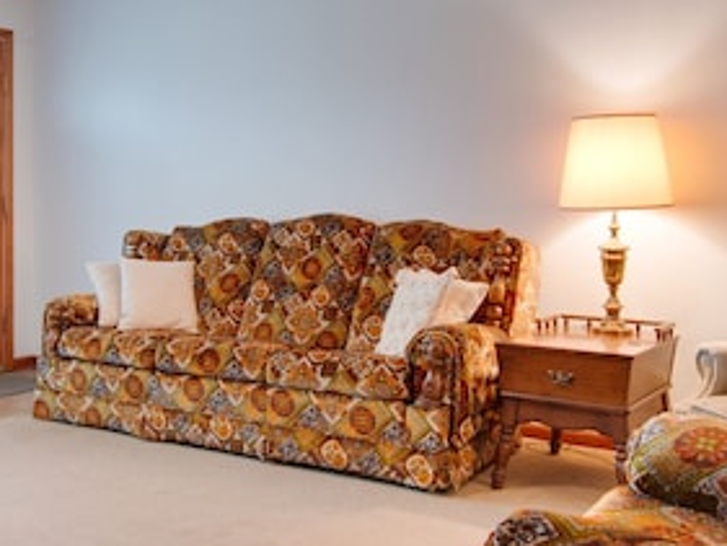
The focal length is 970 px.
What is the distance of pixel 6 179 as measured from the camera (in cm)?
598

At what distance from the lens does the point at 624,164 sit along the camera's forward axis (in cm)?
379

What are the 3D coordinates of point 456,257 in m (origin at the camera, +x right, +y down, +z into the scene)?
(0.40, -0.07, 4.19)

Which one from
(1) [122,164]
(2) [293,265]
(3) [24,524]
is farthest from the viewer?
(1) [122,164]

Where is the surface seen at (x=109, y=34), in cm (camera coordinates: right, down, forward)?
(-151, -142, 574)

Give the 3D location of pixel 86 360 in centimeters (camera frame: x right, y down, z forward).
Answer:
(-129, 41, 444)

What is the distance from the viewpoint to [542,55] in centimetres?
434

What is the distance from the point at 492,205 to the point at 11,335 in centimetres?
330

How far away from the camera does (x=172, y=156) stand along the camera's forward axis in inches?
217

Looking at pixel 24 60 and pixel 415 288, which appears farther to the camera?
pixel 24 60

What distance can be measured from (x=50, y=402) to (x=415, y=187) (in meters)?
2.05

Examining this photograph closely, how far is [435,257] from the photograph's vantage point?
423cm

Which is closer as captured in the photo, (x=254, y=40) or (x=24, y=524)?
(x=24, y=524)

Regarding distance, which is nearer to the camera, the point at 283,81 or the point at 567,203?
the point at 567,203

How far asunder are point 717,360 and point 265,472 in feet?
5.79

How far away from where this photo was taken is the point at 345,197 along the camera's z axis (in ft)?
16.1

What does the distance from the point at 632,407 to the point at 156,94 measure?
3.35m

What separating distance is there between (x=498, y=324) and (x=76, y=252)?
309 cm

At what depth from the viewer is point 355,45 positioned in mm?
4831

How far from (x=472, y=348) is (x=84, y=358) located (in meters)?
1.88

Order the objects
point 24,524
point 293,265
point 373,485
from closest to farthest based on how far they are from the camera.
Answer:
point 24,524 → point 373,485 → point 293,265

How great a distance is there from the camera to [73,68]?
19.4 ft

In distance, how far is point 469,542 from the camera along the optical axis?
3.07 meters
